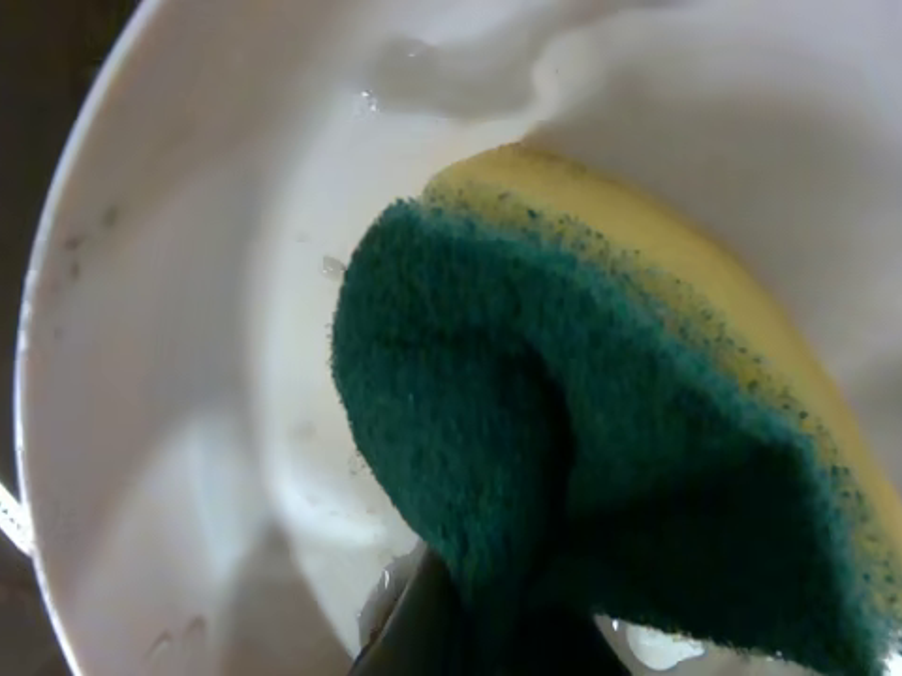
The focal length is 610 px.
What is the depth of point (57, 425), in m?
0.096
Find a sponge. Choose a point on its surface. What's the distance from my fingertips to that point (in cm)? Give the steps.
Where the fingertips would meet: at (493, 555), depth ≈ 9.5 cm
Sponge: at (607, 434), depth ≈ 8.5 cm
Forward = object depth - fingertip depth = 8.5 - 9.5 = -1.0 cm
Right of the fingertips ≈ 1.6 cm
Down from the fingertips ≈ -2.0 cm
Distance = √(forward² + right² + down²) = √((-1.0)² + 1.6² + (-2.0)²) = 2.7 cm
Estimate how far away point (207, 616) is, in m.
0.111
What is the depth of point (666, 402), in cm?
8.4
